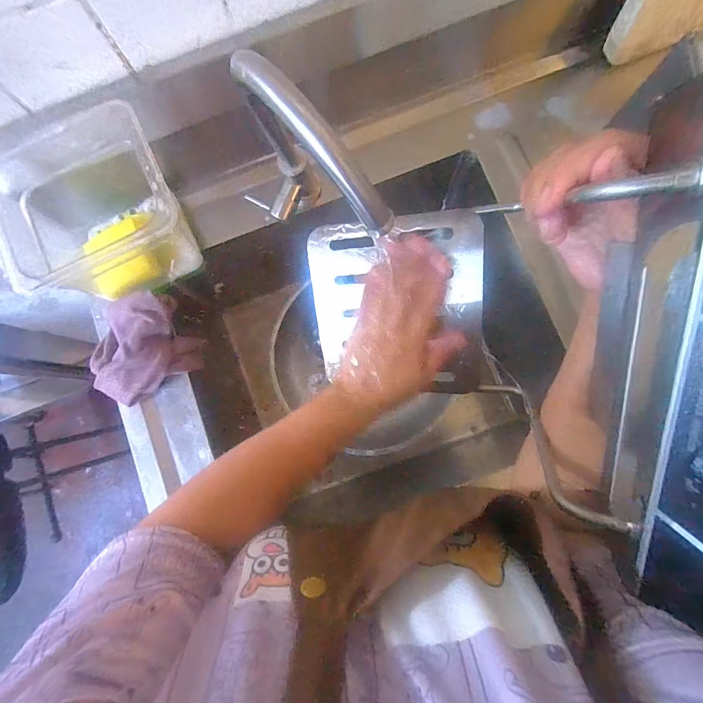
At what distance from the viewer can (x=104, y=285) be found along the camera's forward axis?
42.9 centimetres

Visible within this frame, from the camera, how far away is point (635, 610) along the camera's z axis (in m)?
0.190

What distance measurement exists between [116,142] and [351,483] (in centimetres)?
58.0

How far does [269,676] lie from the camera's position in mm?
168

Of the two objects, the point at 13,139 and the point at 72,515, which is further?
the point at 72,515

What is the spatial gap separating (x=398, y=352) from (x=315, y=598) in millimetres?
210

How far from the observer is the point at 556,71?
50.4cm

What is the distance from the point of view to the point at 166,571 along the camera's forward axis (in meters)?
0.227

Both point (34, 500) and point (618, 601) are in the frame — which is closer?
point (618, 601)

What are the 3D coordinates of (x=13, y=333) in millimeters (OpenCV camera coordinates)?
(-936, -48, 979)

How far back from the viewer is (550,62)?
1.668 ft

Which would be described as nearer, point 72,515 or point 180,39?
point 180,39

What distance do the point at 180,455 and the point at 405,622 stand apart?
357 mm

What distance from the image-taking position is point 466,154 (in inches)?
19.99

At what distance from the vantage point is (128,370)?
43.2cm

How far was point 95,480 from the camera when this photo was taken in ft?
4.247

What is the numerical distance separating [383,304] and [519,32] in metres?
0.462

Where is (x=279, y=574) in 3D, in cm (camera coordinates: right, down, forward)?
(-4.8, 14.7, 23.3)

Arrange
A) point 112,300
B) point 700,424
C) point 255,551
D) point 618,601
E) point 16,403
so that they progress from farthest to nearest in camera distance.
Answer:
point 16,403, point 112,300, point 255,551, point 618,601, point 700,424

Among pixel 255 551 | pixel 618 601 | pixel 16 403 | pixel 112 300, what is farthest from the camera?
pixel 16 403

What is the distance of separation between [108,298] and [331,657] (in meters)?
0.448

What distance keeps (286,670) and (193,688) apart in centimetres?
4.4

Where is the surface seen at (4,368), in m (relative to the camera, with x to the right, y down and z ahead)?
(-0.967, 0.049, 0.979)
